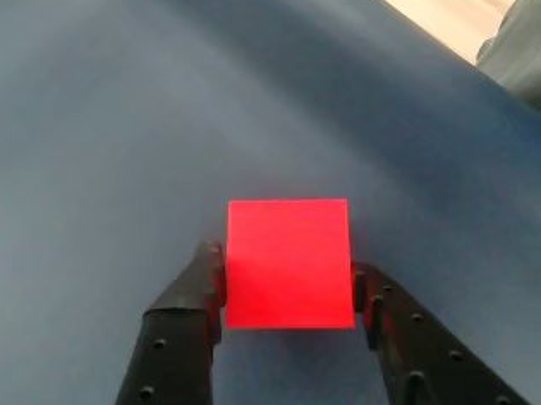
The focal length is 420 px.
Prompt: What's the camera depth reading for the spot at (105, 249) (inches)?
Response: Estimated at 6.6 in.

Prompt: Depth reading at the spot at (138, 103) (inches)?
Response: Its depth is about 6.9 in.

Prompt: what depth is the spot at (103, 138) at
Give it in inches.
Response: That's 6.9 in.

